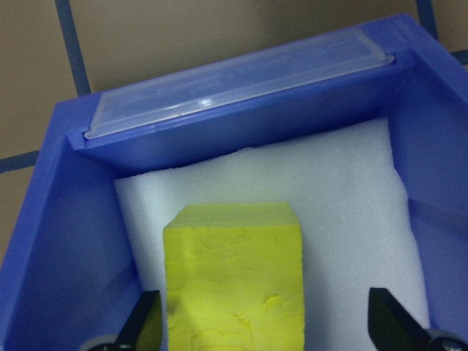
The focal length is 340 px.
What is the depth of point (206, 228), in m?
0.149
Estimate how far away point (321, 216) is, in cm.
20.7
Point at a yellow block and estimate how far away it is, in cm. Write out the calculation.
Position in the image: (234, 286)
Edge pixels: (166, 277), (303, 277)
Apparent size = 303 - 166 = 137 px
True size ≈ 6.1 cm
Depth = focal length * true size / apparent size = 340 * 6.1 / 137 = 15.1 cm
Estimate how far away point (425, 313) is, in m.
0.209
